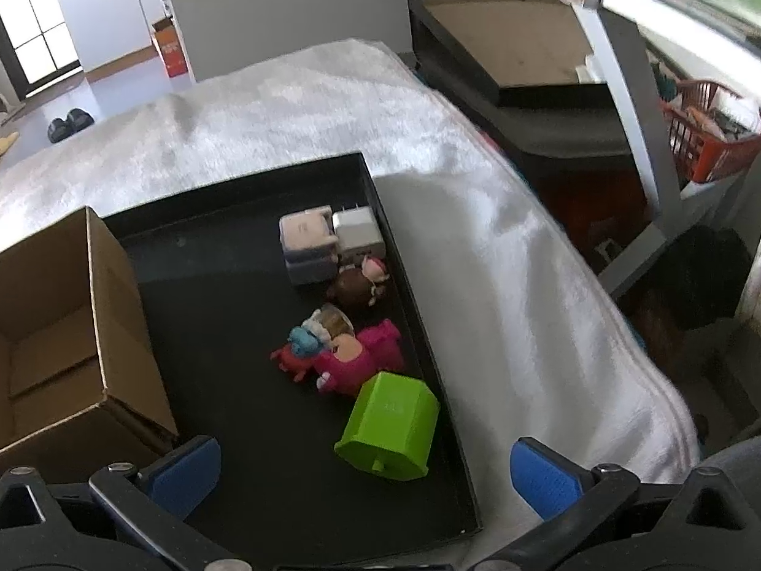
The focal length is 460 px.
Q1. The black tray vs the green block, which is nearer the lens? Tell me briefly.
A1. The green block, it seems.

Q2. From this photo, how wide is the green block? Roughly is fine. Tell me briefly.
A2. Roughly 5 cm.

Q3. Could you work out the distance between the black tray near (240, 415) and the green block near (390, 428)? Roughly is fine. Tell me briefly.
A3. Best guess: 11 cm.

